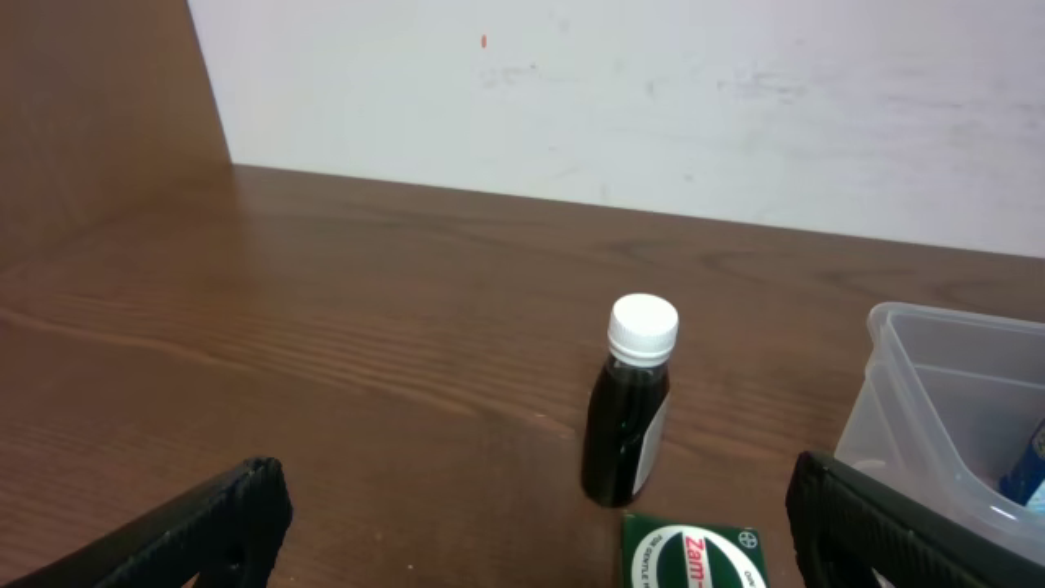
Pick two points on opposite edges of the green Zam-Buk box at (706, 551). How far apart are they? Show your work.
Physical size ≈ 6.1 cm
Edge pixels: (622, 551), (760, 551)
Apparent size = 760 − 622 = 138 px
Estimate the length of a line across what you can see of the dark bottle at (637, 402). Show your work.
Physical size ≈ 3.4 cm
Edge pixels: (593, 393), (665, 408)
Apparent size = √((665 − 593)² + (408 − 393)²) = 74 px
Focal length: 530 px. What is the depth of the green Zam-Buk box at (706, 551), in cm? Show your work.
Distance from the camera = focal length × physical size ÷ apparent size = 530 × 6.1 ÷ 138 = 23.4 cm
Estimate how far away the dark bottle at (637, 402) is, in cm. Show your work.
Distance from the camera = focal length × physical size ÷ apparent size = 530 × 3.4 ÷ 74 = 24.4 cm
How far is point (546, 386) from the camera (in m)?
0.358
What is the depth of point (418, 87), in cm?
59.5
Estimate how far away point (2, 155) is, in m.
0.467
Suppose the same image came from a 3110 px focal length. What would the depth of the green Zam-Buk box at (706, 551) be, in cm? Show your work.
Distance from the camera = focal length × physical size ÷ apparent size = 3110 × 6.1 ÷ 138 = 137.5 cm
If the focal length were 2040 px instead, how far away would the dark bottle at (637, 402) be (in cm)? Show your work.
Distance from the camera = focal length × physical size ÷ apparent size = 2040 × 3.4 ÷ 74 = 93.7 cm
